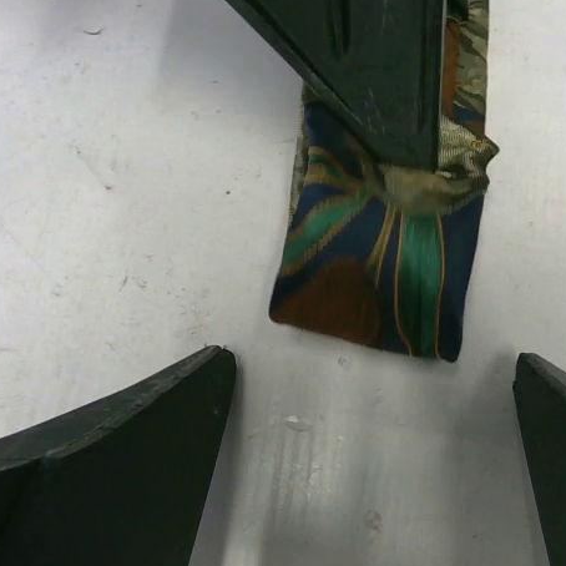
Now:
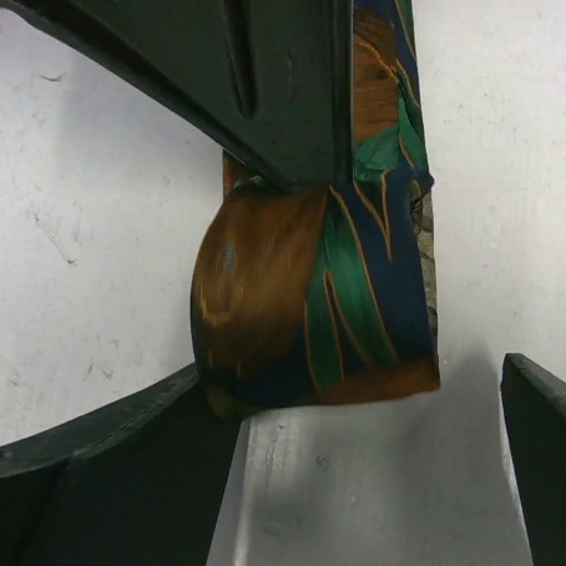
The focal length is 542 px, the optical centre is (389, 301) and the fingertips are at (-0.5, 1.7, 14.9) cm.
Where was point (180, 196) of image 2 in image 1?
[208, 128]
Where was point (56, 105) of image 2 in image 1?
[97, 54]
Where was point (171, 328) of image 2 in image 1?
[200, 243]
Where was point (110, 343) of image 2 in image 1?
[143, 258]
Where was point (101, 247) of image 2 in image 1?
[136, 174]
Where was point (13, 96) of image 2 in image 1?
[58, 48]
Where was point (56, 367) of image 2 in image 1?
[95, 279]
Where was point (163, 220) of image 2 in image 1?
[193, 149]
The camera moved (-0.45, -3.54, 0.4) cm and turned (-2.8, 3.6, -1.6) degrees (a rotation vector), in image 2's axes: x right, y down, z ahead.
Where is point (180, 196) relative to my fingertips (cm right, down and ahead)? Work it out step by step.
Same point in image 1: (208, 128)
Lens distortion: small
Corrected for the turn = (208, 128) rotated by (2.8, -3.6, 1.6) degrees = (171, 88)
Shift in y = 88 - 196 = -108 px
Pixels from centre = 88 - 301 = -213 px
Depth = (focal length * move down - pixels from centre * move ahead) / shift = (542 * (-3.54) - (-213) * 0.4) / (-108) = (-1918.68 - (-85.2)) / (-108) = -1833.48 / (-108) = 17.0 cm
Right of the camera = (x - centre x) * depth / focal length = (180 - 389) * 17.0 / 542 = -6.6 cm
Down from the camera = (y - centre y) * depth / focal length = (196 - 301) * 17.0 / 542 = -3.3 cm
From the fingertips = (right, down, depth) - fingertips = (-6.6, -3.3, 17.0) - (-0.5, 1.7, 14.9) = (-6.1, -5.0, 2.1) cm
Between the fingers? no
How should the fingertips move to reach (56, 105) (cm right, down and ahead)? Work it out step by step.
Same point in image 1: (97, 54)
Lens distortion: small
Corrected for the turn = (97, 54) rotated by (2.8, -3.6, 1.6) degrees = (51, 2)
Shift in y = 2 - 105 = -103 px
Pixels from centre = 2 - 301 = -299 px
Depth = (focal length * move down - pixels from centre * move ahead) / shift = (542 * (-3.54) - (-299) * 0.4) / (-103) = (-1918.68 - (-119.6)) / (-103) = -1799.08 / (-103) = 17.5 cm
Right of the camera: about -10.9 cm
Down from the camera: about -6.4 cm
From the fingertips = (right, down, depth) - fingertips = (-10.9, -6.4, 17.5) - (-0.5, 1.7, 14.9) = (-10.4, -8.1, 2.6) cm
Between the fingers? no
